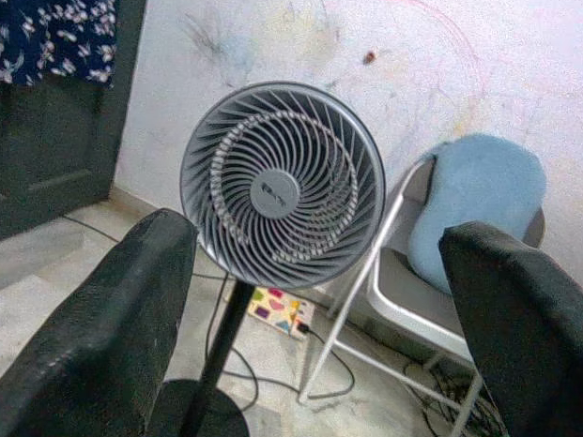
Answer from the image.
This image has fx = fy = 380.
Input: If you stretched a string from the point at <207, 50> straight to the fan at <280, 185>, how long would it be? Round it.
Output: Around 89 cm
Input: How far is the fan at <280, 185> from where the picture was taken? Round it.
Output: Around 46 cm
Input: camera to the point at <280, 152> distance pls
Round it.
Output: Around 46 cm
